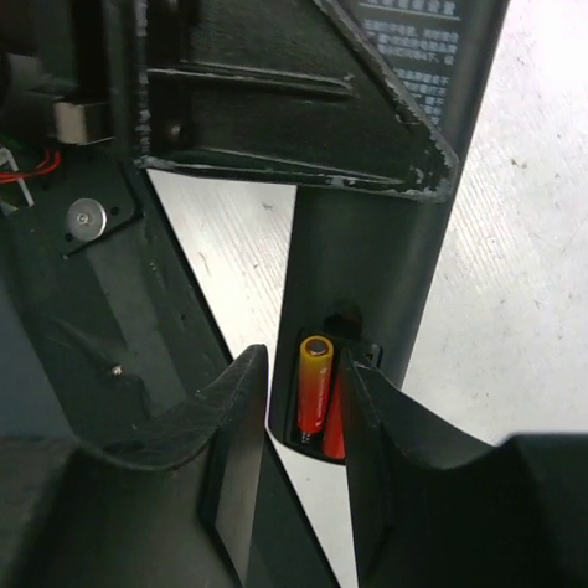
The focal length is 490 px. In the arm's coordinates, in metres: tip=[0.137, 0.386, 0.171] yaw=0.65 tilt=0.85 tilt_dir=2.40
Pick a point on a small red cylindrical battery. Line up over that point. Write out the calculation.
Small red cylindrical battery: at (318, 347)
Going straight down, the gripper lands at: (301, 357)
Offset right in the image: about 0.005 m
Offset up in the image: about 0.003 m
Image right, in the arm's axes = (cos(yaw), sin(yaw)) = (cos(0.65), sin(0.65)) = (0.796, 0.605)
Image up, in the arm's axes = (-sin(yaw), cos(yaw)) = (-0.605, 0.796)
Move = offset right * image right + offset up * image up = 0.005 * (0.796, 0.605) + 0.003 * (-0.605, 0.796) = (0.002, 0.005) m
Goal = tip + move = (0.137, 0.386) + (0.002, 0.005) = (0.139, 0.391) m
Distance to move = sqrt(0.002^2 + 0.005^2) = 0.005 m
Lined up to begin with (within 0.02 m)? 0.005 < 0.02, so yes
